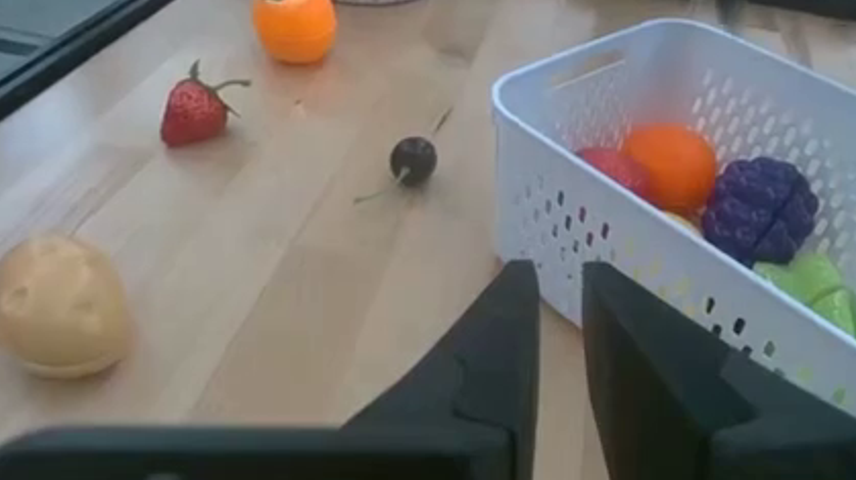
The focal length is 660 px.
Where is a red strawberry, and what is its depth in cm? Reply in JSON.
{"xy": [197, 111], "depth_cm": 34.7}
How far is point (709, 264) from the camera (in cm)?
20.8
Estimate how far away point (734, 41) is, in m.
0.326
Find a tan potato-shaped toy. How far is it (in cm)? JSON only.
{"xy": [62, 319], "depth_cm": 22.6}
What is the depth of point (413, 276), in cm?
30.1
